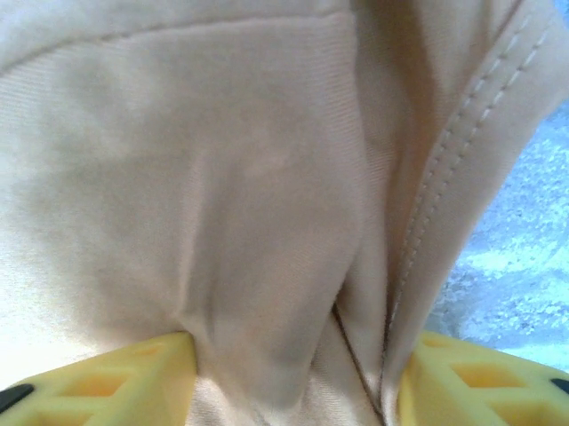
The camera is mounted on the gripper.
Along the viewing direction, how far away is the point at (x=210, y=117)? Measure in cm.
=> The distance from the camera to the point at (x=210, y=117) is 7.3 cm.
What's the z-distance of the point at (x=372, y=313) from the camera? Measure in cm.
=> Measured from the camera, the point at (x=372, y=313) is 8.5 cm away.
How far is the point at (x=377, y=228) from me, looking through this camera? Measure in cm.
=> The camera is separated from the point at (x=377, y=228) by 8.1 cm.
How distant is the point at (x=372, y=313) from the point at (x=377, y=228)? Measure in cm.
=> The distance separating the point at (x=377, y=228) and the point at (x=372, y=313) is roughly 2.1 cm.
How far from the camera would you say the point at (x=167, y=146) is? Measure in cm.
=> In this image, the depth of the point at (x=167, y=146) is roughly 7.5 cm.
